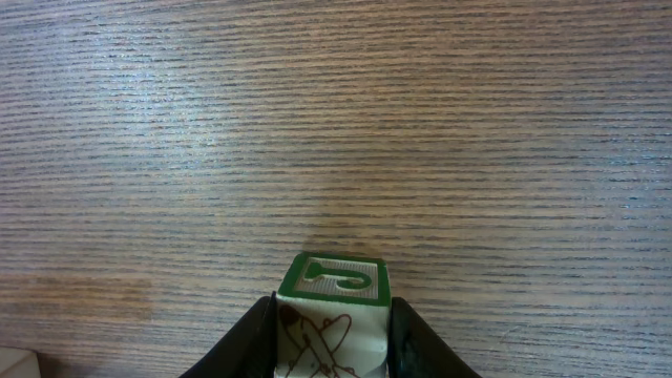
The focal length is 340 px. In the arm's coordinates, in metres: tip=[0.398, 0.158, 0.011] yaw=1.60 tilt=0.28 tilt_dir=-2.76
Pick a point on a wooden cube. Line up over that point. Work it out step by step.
Wooden cube: at (335, 314)
Where the gripper would land: (332, 313)
Offset right in the image ≈ 0.002 m
Offset up in the image ≈ 0.005 m
Image right, in the arm's axes = (cos(yaw), sin(yaw)) = (cos(1.60), sin(1.60)) = (-0.029, 1.000)
Image up, in the arm's axes = (-sin(yaw), cos(yaw)) = (-1.000, -0.029)
Move = offset right · image right + offset up · image up = 0.002 · (-0.029, 1.000) + 0.005 · (-1.000, -0.029) = (-0.005, 0.002) m
Goal = tip + move = (0.398, 0.158) + (-0.005, 0.002) = (0.393, 0.160) m
Distance to move = √((-0.005)² + 0.002²) = 0.005 m
Lined up to begin with (within 0.02 m)? 0.005 < 0.02, so yes
